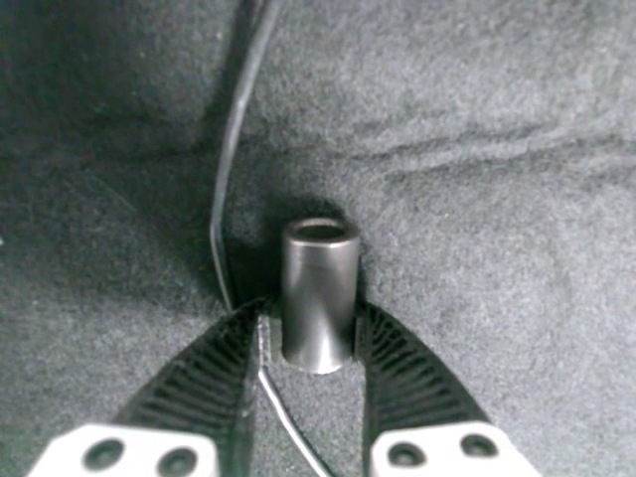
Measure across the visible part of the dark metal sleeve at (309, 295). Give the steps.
Actual span ≈ 2.1 cm
Edge pixels: (282, 295), (356, 296)
Span in the image = √((356 - 282)² + (296 - 295)²) = 74 px
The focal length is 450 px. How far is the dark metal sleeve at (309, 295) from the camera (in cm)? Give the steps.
Distance = focal length · actual span / span in the image = 450 · 2.1 / 74 = 12.8 cm
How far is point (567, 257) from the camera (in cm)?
14.9
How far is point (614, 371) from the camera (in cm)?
16.3
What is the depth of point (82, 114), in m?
0.136
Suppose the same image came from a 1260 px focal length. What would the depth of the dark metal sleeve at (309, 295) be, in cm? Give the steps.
Distance = focal length · actual span / span in the image = 1260 · 2.1 / 74 = 35.8 cm
